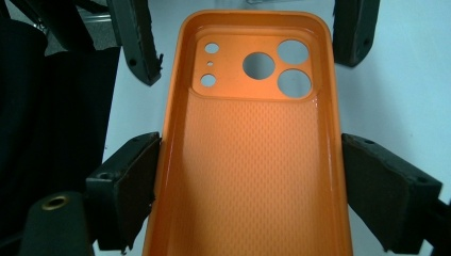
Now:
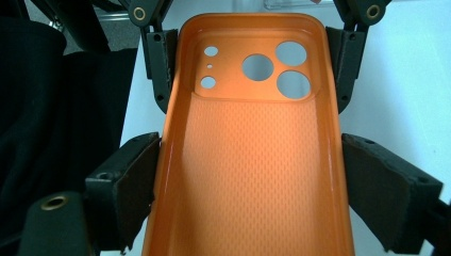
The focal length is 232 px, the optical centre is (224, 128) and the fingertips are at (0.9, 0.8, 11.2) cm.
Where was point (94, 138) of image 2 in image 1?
[79, 137]
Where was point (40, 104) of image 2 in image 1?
[23, 103]
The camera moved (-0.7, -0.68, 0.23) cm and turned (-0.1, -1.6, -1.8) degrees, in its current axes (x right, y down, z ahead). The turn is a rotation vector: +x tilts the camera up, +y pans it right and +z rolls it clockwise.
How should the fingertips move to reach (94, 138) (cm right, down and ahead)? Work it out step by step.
Same point in image 1: (79, 137)
Lens distortion: small
With the camera's turn undone = (79, 137) rotated by (0.1, 1.6, 1.8) degrees = (88, 132)
Parallax in x = 88 − 94 = -6 px, too small to triangulate
Depth ≈ 23.8 cm
Right of the camera ≈ -13.5 cm
Down from the camera ≈ 1.0 cm
From the fingertips = (right, down, depth) − fingertips = (-13.5, 1.0, 23.8) − (0.9, 0.8, 11.2) = (-14.4, 0.2, 12.6) cm
Is that point where the fingertips would close? no
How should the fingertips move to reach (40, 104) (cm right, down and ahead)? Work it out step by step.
Same point in image 1: (23, 103)
Lens distortion: small
With the camera's turn undone = (23, 103) rotated by (0.1, 1.6, 1.8) degrees = (35, 97)
Parallax in y = 97 − 104 = -7 px, too small to triangulate
Depth ≈ 21.4 cm
Right of the camera ≈ -17.2 cm
Down from the camera ≈ -2.3 cm
From the fingertips = (right, down, depth) − fingertips = (-17.2, -2.3, 21.4) − (0.9, 0.8, 11.2) = (-18.1, -3.1, 10.2) cm
Is that point where the fingertips would close? no
